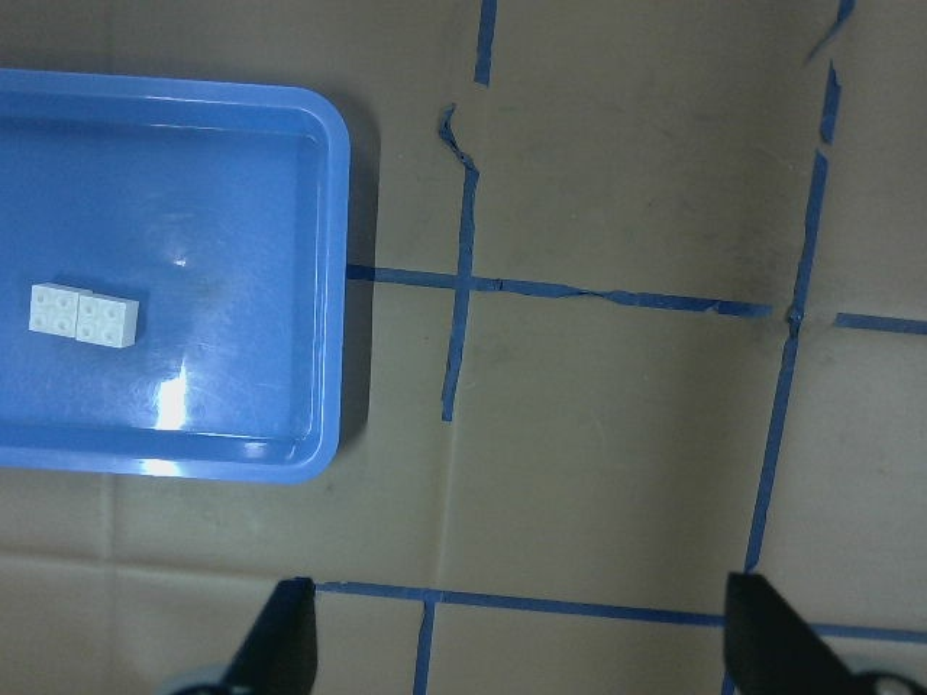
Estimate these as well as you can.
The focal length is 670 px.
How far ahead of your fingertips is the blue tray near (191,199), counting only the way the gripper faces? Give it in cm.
31.8 cm
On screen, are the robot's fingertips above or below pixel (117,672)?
above
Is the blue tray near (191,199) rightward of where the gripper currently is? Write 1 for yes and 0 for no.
0
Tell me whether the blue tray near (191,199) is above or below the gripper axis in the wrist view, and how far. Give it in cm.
up 13.2 cm
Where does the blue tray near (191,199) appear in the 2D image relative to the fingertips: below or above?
above
